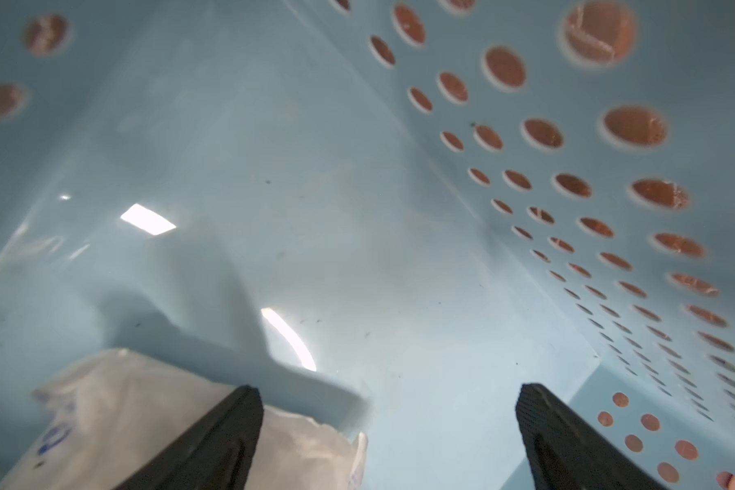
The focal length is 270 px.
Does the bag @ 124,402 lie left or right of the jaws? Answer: left
